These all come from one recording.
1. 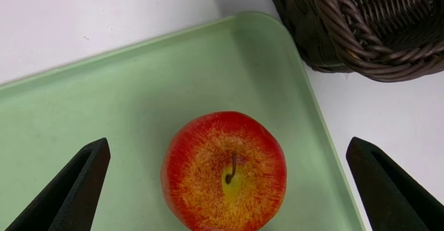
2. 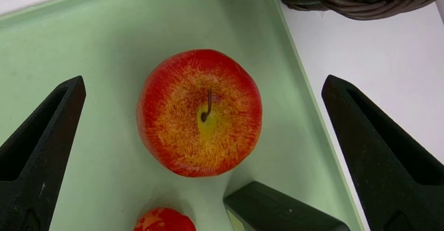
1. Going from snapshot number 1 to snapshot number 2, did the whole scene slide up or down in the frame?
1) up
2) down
1
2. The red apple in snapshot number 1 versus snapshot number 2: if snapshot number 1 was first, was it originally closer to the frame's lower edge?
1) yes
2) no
1
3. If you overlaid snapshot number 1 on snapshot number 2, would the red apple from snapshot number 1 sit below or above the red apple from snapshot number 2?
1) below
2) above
1
